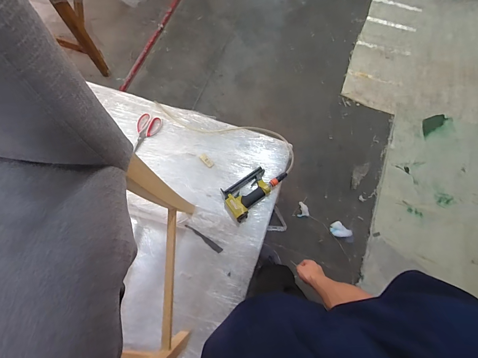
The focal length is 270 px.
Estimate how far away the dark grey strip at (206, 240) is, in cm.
98.9
